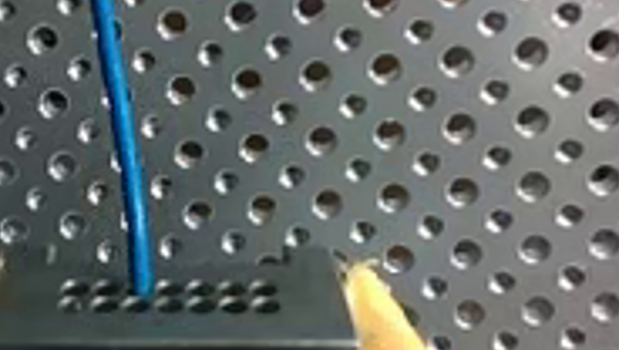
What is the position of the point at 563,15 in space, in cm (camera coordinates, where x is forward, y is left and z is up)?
(30.4, -7.1, 4.6)

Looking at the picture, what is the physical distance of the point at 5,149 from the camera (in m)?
0.31

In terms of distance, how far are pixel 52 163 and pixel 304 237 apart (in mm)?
83

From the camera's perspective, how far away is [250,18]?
301mm

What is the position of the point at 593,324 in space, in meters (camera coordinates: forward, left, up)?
(0.330, -0.086, -0.046)

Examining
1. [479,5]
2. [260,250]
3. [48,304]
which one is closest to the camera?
[48,304]

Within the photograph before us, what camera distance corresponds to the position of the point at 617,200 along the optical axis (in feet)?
1.04

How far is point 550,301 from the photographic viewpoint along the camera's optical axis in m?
0.33

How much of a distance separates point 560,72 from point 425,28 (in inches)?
1.56

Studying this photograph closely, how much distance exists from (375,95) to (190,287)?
18.4 centimetres

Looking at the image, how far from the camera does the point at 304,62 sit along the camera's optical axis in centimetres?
30.2

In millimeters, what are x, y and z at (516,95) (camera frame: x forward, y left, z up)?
(307, -59, 23)

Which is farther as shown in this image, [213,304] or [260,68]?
[260,68]

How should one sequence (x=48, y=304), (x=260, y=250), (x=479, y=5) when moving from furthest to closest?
(x=260, y=250) > (x=479, y=5) > (x=48, y=304)

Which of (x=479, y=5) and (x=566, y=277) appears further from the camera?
(x=566, y=277)

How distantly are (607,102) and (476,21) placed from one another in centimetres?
4.7

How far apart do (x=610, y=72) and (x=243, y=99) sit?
10.4cm

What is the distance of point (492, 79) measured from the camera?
0.30 meters

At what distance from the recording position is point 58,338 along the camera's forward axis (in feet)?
0.38

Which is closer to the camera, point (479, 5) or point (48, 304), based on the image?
point (48, 304)

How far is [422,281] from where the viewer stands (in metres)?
0.32

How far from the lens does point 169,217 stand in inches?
12.42

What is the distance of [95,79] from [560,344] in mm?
166
